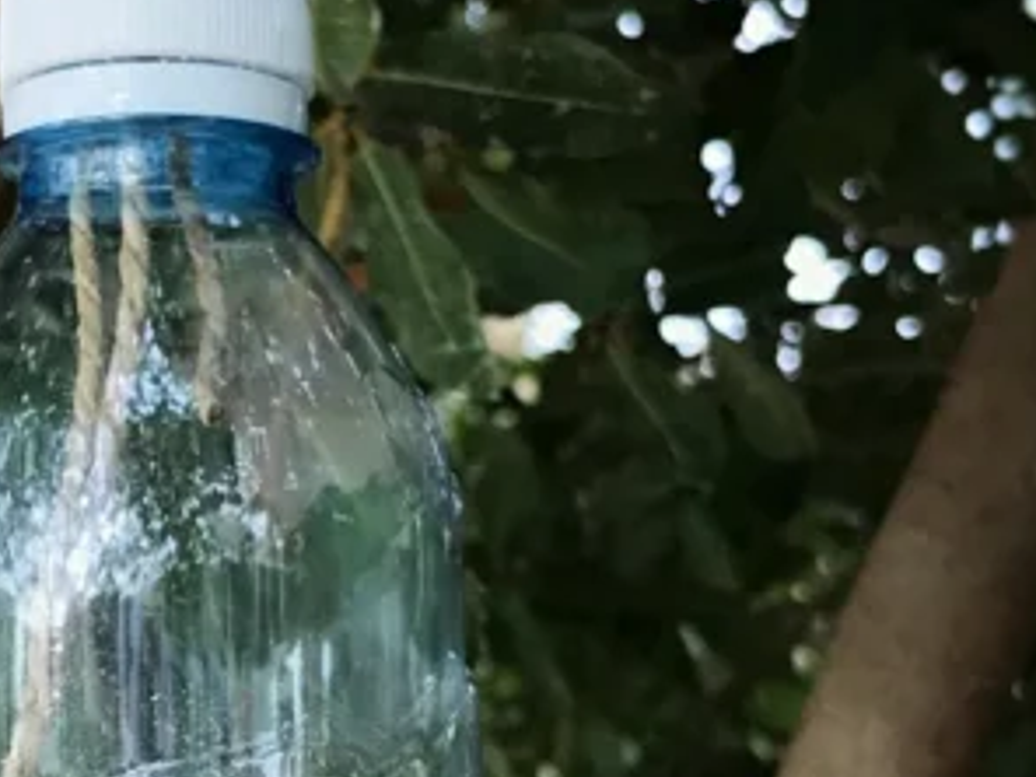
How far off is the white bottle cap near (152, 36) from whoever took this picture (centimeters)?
Approximately 28.4 cm.
